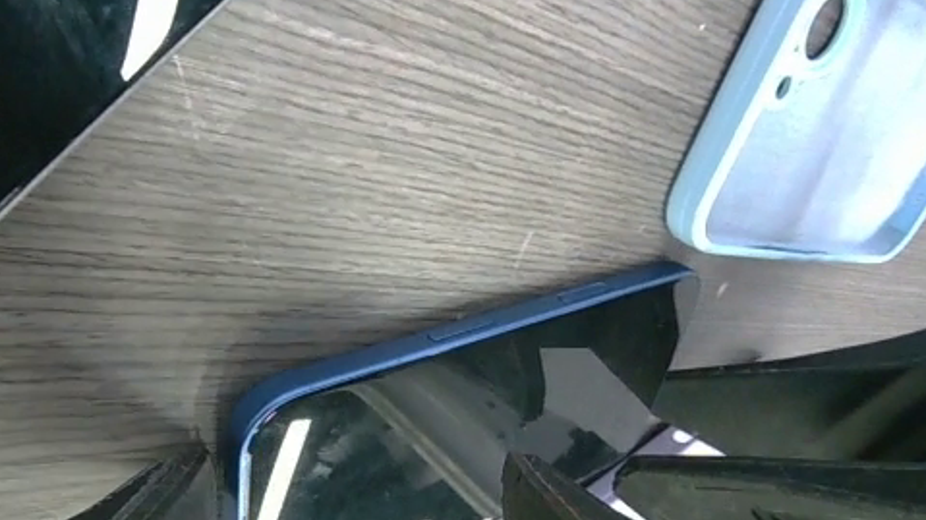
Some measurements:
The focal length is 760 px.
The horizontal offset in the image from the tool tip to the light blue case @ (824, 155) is 14.3 centimeters to the right.
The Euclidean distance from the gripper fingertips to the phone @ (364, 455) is 2.0 centimeters.
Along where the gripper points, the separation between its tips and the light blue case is 11.6 centimeters.
